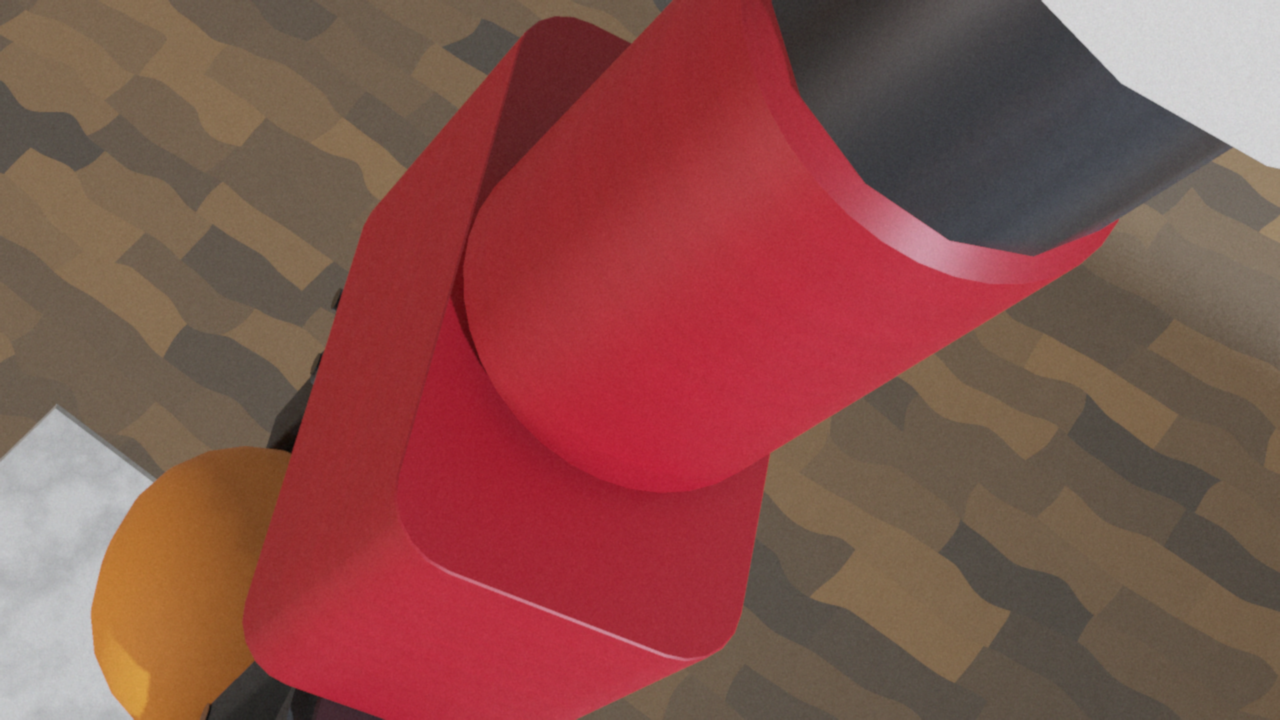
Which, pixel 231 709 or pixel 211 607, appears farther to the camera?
pixel 211 607

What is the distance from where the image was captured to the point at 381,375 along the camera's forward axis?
274mm

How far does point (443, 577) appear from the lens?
0.245 meters

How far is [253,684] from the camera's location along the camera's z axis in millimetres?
323

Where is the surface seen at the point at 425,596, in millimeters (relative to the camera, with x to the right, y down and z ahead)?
(-28, 30, 252)

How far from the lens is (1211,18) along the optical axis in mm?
154

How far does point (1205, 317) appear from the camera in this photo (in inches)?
66.94

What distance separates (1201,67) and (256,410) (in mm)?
1535

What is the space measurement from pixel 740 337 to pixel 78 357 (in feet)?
5.032

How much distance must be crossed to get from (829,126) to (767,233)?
0.61 inches

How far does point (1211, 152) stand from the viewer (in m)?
0.187

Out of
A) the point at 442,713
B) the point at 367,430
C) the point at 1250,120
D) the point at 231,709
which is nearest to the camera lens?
the point at 1250,120

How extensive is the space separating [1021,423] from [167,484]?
4.367ft

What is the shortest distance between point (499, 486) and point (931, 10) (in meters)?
0.098

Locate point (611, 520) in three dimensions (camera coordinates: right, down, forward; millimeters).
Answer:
(-4, 21, 258)

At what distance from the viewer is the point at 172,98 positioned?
180.6cm

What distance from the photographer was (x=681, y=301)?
219 mm

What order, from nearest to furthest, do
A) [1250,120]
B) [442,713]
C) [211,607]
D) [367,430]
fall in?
1. [1250,120]
2. [367,430]
3. [442,713]
4. [211,607]

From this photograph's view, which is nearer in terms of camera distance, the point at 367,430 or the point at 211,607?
the point at 367,430

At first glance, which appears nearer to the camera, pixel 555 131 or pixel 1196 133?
pixel 1196 133

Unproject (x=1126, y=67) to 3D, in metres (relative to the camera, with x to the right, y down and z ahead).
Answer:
(0.041, -0.025, 0.165)

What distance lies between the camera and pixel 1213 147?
184 mm

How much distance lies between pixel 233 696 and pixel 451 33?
1.560m
